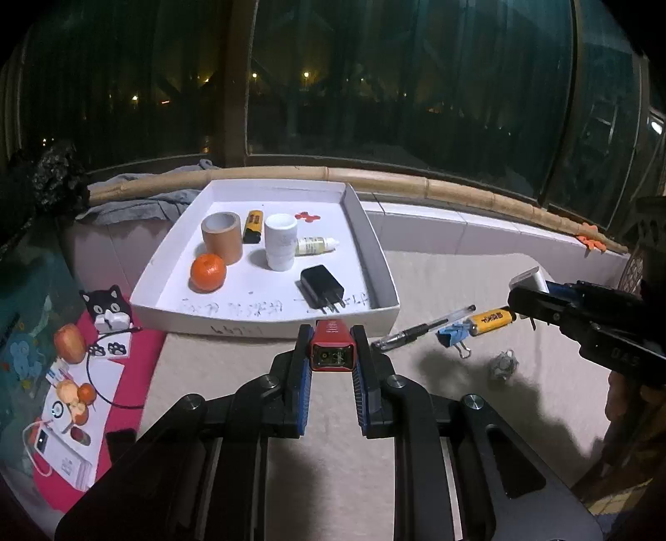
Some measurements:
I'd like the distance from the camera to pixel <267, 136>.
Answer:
Approximately 462 millimetres
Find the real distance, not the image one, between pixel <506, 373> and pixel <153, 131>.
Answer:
Approximately 770 millimetres
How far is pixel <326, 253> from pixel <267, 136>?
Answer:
Approximately 309 millimetres
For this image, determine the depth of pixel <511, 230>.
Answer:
Approximately 519 millimetres
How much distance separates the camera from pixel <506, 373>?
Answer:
Approximately 193 millimetres
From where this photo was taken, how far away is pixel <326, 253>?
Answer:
Approximately 334 millimetres
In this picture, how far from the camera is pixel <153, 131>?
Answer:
Approximately 431 millimetres
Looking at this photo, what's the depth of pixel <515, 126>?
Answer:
Approximately 465 millimetres
